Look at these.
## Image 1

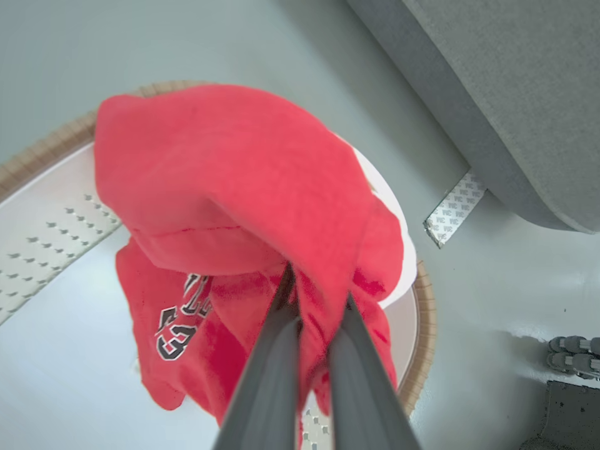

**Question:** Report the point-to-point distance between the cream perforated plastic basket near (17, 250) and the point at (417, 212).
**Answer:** 35.7 cm

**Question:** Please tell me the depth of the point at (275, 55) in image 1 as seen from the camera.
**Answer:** 32.9 cm

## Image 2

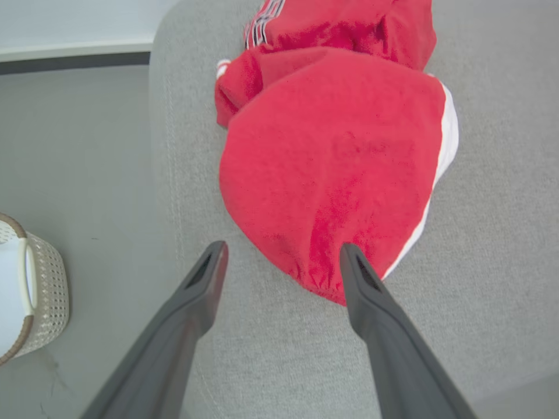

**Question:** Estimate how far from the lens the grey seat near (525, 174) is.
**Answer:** 27.0 cm

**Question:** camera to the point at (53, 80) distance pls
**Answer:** 69.0 cm

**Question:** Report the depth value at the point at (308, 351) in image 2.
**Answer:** 23.0 cm

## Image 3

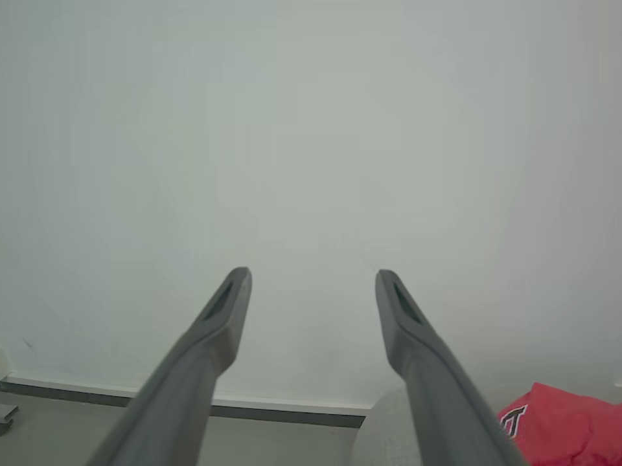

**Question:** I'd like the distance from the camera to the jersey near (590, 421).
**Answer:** 23.8 cm

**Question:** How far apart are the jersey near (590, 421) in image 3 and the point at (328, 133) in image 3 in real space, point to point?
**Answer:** 51.2 cm

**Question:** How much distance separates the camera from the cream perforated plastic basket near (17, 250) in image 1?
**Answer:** 18.1 cm

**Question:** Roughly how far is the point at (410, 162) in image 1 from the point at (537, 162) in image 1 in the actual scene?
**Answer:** 12.7 cm

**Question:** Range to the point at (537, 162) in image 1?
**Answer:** 28.4 cm

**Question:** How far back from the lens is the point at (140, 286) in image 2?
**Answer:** 56.1 cm

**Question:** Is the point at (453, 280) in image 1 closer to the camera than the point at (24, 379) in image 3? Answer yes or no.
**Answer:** yes

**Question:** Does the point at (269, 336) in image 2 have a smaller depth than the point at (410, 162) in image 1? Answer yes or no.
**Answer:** yes

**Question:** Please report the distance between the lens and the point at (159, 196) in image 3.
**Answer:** 64.5 cm

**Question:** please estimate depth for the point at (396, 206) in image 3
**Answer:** 58.9 cm

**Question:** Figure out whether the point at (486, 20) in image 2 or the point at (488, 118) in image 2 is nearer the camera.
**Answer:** the point at (488, 118) in image 2

